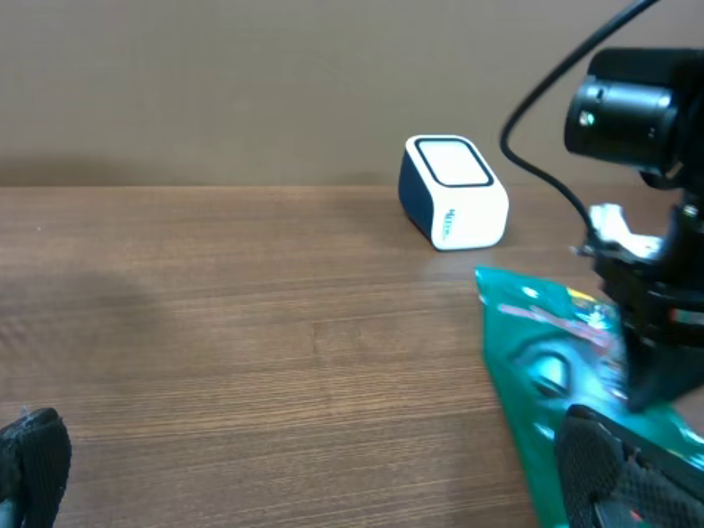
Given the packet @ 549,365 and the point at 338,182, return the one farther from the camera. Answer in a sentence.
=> Of the pair the packet @ 549,365 and the point at 338,182, the one farther out is the point at 338,182.
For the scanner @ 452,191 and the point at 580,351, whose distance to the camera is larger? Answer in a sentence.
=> Of the scanner @ 452,191 and the point at 580,351, the one sitting further away is the scanner @ 452,191.
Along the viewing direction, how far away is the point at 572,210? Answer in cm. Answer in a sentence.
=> Measured from the camera, the point at 572,210 is 64.4 cm away.
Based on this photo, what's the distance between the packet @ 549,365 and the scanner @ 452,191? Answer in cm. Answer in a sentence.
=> The distance of the packet @ 549,365 from the scanner @ 452,191 is about 20.0 cm.
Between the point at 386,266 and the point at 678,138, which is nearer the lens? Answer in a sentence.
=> Depth-wise, of the point at 678,138 and the point at 386,266, the nearer is the point at 678,138.
